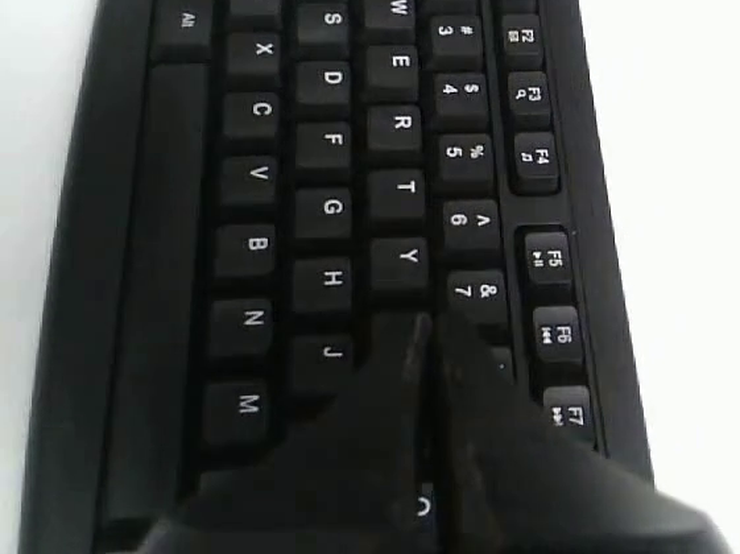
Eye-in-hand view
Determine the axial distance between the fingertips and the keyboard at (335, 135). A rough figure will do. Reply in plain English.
The approach-axis offset between the TCP and the keyboard at (335, 135) is 3 in.

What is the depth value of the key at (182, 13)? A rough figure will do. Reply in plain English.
The z-distance from the camera to the key at (182, 13) is 7 in.

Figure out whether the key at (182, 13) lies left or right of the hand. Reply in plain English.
The key at (182, 13) lies to the gripper's left.

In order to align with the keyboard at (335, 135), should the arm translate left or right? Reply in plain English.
From the hand's current position, the keyboard at (335, 135) is to the left.

